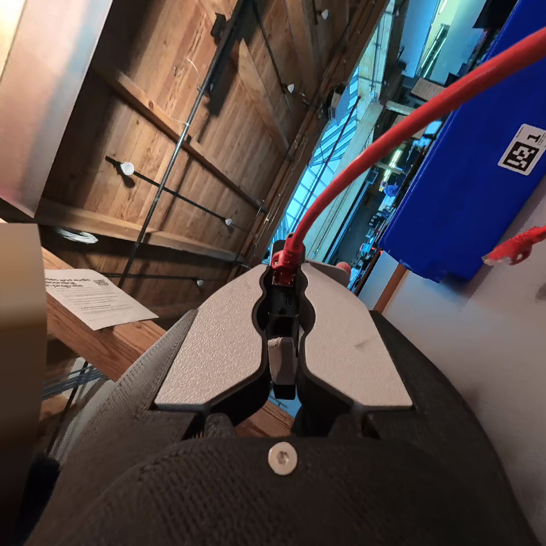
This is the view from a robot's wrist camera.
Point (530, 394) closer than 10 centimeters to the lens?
No
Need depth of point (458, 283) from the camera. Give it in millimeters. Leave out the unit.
299
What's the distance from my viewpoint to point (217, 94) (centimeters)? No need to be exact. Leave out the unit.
341
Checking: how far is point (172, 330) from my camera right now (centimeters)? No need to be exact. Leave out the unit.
9
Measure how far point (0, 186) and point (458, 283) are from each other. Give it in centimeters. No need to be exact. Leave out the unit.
206
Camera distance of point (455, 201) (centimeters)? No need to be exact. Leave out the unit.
26
